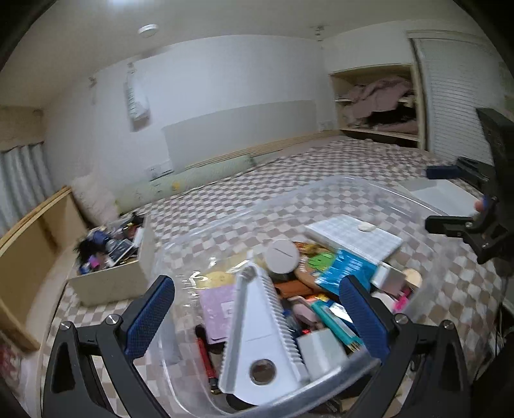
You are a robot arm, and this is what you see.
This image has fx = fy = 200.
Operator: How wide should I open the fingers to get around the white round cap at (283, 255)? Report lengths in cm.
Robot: Around 4.9 cm.
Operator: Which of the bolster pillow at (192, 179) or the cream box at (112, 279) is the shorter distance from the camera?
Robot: The cream box.
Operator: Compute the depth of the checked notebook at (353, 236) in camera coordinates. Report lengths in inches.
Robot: Around 11.4 in.
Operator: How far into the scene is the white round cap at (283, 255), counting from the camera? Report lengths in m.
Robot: Around 0.270 m.
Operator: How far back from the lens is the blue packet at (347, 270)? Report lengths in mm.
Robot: Around 222 mm.
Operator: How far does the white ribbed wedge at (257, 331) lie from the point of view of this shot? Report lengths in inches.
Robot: Around 7.0 in.
